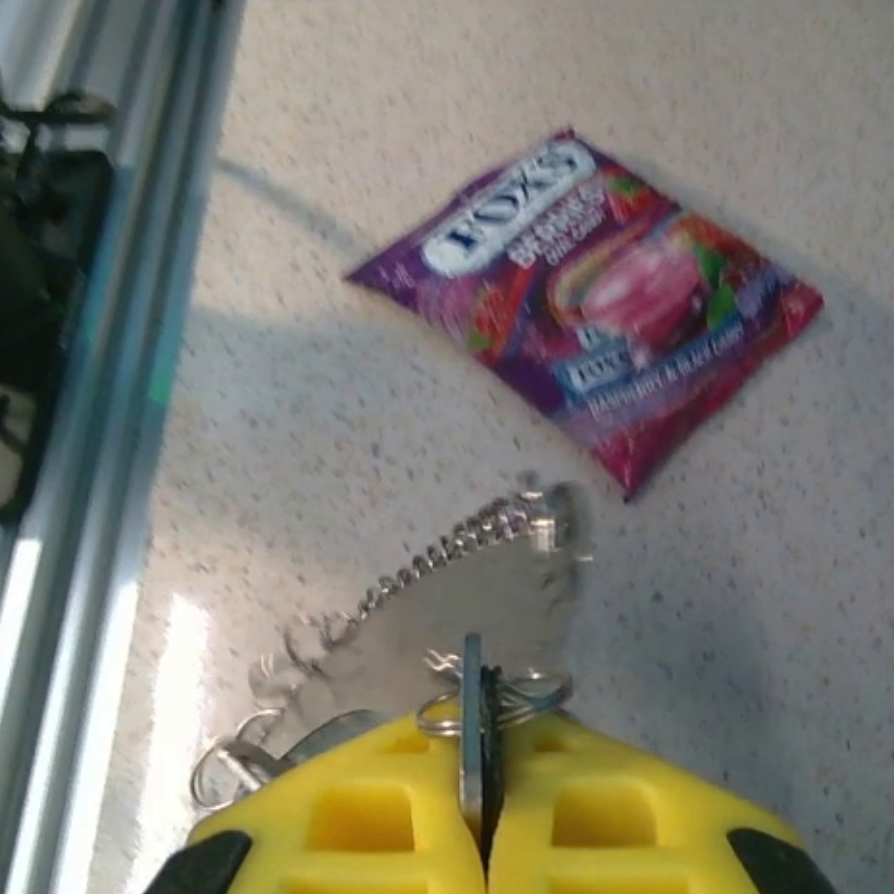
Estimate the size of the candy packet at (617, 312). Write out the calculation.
Real span: about 15.4 cm
Edge pixels: (461, 190), (728, 398)
Apparent span = sqrt((728 - 461)^2 + (398 - 190)^2) = 338 px
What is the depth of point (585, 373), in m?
0.291
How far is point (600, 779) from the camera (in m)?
0.072
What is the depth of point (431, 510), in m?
0.291
